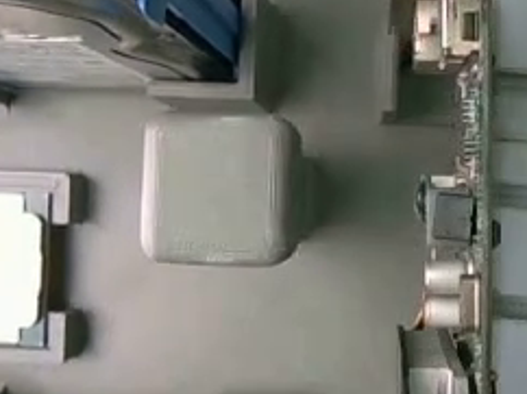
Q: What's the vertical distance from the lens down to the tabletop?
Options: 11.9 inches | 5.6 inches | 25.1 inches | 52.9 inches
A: 11.9 inches
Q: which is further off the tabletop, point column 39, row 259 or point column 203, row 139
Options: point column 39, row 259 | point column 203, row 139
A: point column 203, row 139
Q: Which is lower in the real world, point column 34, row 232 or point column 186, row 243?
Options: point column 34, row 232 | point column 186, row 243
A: point column 34, row 232
